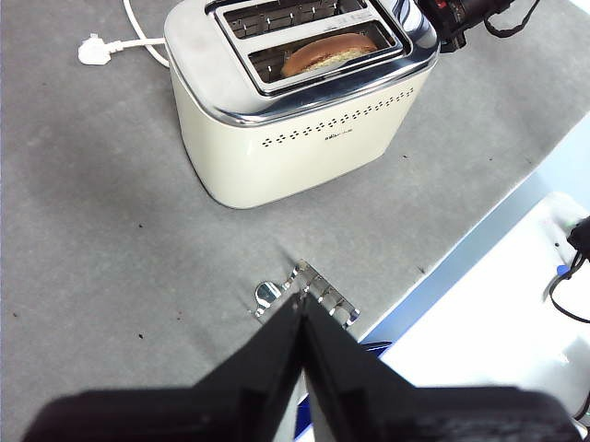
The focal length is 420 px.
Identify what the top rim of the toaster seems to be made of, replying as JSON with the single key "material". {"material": "metal"}
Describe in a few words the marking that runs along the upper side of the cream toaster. Rows of small dark holes
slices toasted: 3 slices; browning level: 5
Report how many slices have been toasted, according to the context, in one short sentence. 3 slices have been toasted.
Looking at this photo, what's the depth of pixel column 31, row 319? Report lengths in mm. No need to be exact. 413
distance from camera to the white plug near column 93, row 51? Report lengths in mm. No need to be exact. 537
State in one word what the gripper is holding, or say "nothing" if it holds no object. Nothing
